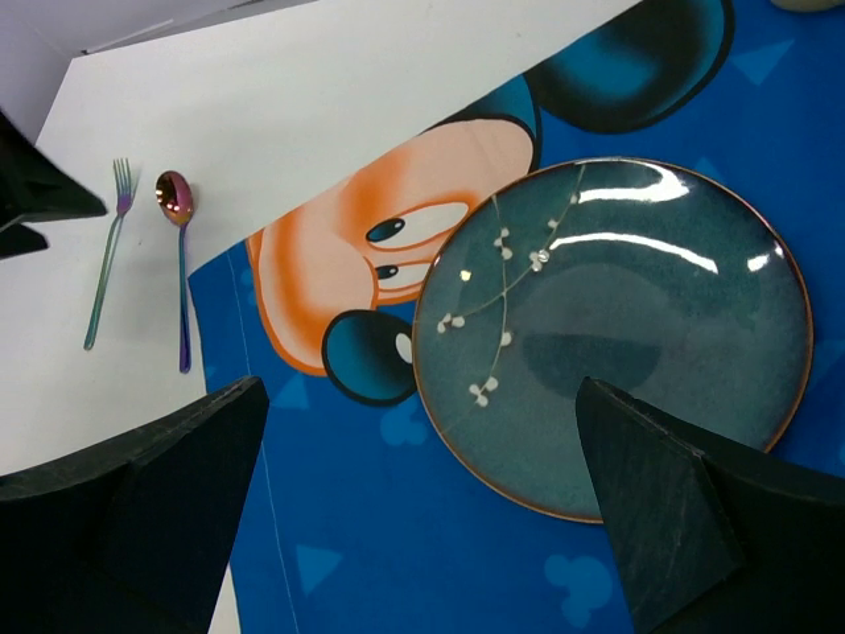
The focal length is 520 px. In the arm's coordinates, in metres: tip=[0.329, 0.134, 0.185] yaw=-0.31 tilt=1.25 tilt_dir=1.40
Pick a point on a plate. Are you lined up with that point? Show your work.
Plate: at (621, 332)
Where the gripper would land if lowered vertically: (538, 449)
Gap right in the picture ≈ 0.052 m
Gap up in the picture ≈ 0.065 m
Picture right, in the arm's axes = (cos(yaw), sin(yaw)) = (cos(-0.31), sin(-0.31)) = (0.952, -0.305)
Picture up, in the arm's axes = (-sin(yaw), cos(yaw)) = (0.305, 0.952)
Move = gap right × picture right + gap up × picture up = 0.052 × (0.952, -0.305) + 0.065 × (0.305, 0.952) = (0.069, 0.046) m
New position = tip + move = (0.329, 0.134) + (0.069, 0.046) = (0.398, 0.180) m
Length of the move = √(0.069² + 0.046²) = 0.083 m
Lined up (within 0.02 m)? 0.083 ≥ 0.02, so no
